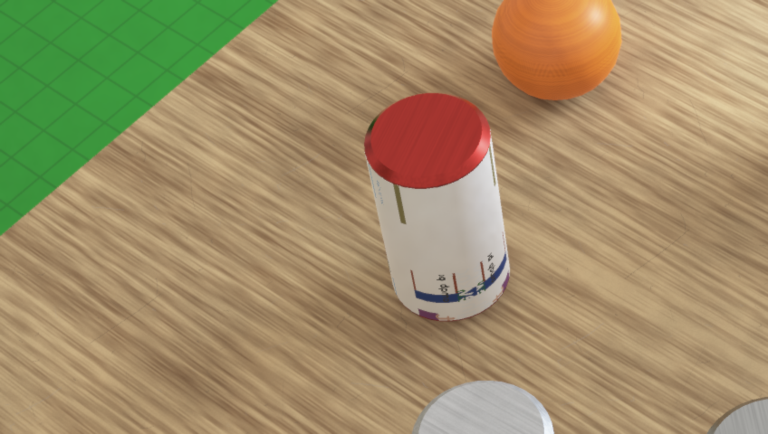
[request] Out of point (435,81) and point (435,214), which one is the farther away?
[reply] Point (435,81)
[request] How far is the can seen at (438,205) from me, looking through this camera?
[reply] 1067 mm
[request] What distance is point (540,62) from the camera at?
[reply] 1196 mm
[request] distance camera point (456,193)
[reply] 1064 mm
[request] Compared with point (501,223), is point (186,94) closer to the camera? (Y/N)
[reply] N
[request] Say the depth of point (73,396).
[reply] 1149 mm
